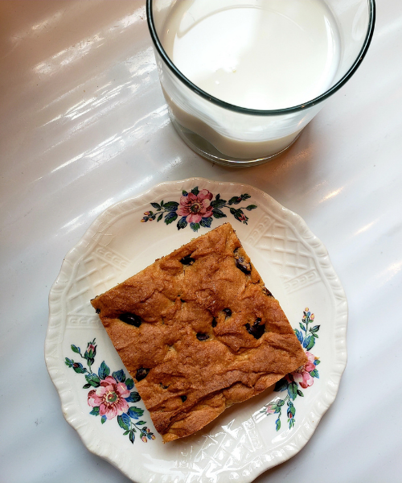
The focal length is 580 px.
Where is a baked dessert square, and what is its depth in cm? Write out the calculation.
Location: (198, 332)
Edges: (182, 435), (216, 228)
Apparent size = sqrt((216 - 182)^2 + (435 - 228)^2) = 210 px
Actual size: about 10.4 cm
Depth = focal length * actual size / apparent size = 580 * 10.4 / 210 = 28.7 cm
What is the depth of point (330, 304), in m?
0.303
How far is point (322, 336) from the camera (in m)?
0.304
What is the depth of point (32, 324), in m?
0.310
